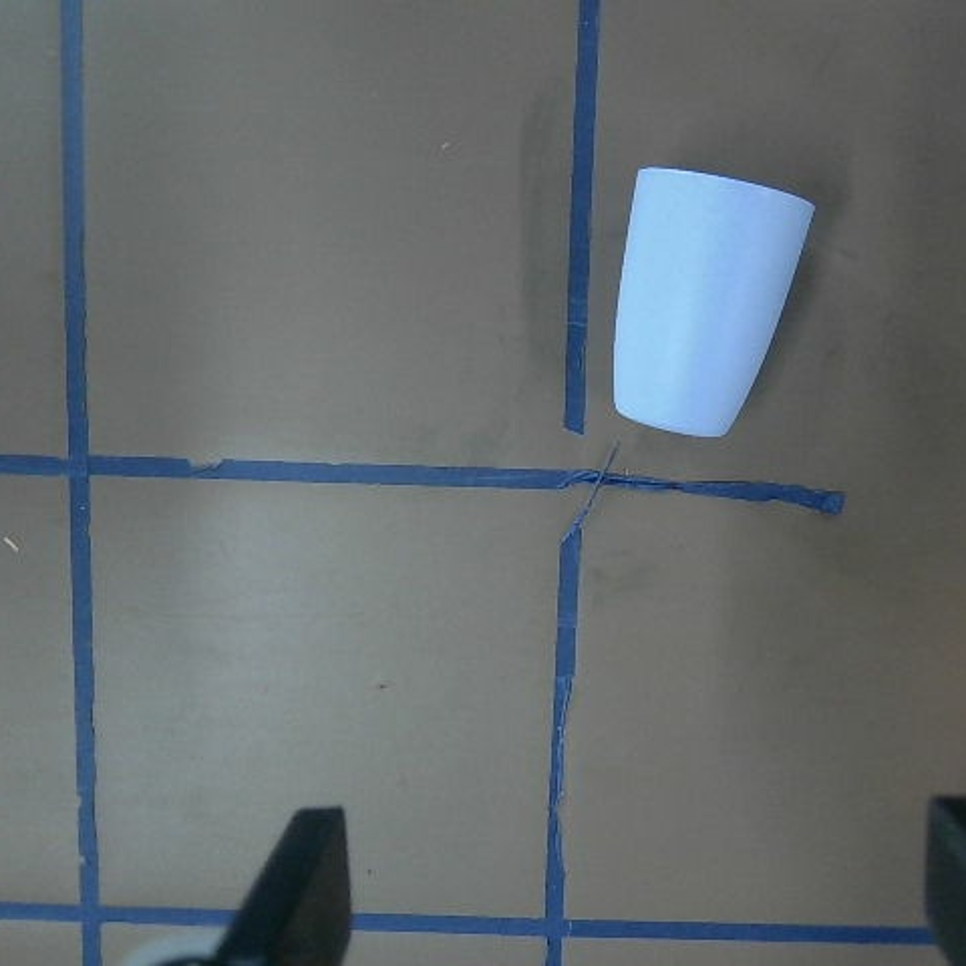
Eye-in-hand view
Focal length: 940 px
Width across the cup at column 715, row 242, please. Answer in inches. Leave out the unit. 2.7
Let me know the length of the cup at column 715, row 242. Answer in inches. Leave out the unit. 4.2
